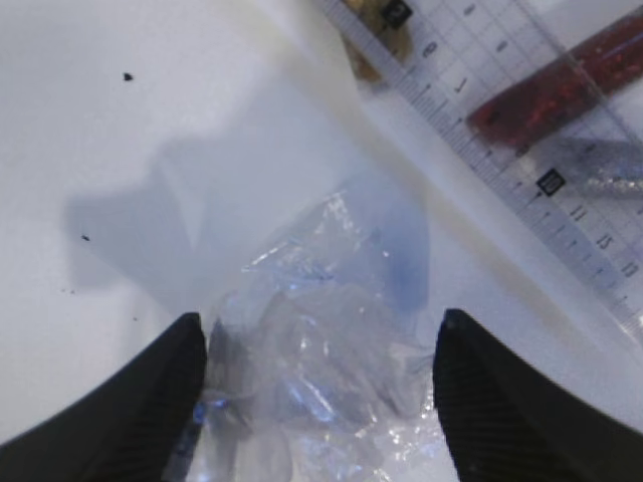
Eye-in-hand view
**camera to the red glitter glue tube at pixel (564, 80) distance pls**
109 millimeters.

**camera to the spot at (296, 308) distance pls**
130 millimeters.

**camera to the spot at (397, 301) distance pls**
133 millimeters.

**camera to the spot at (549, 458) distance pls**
67 millimeters.

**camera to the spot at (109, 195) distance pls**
124 millimeters.

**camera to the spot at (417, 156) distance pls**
124 millimeters.

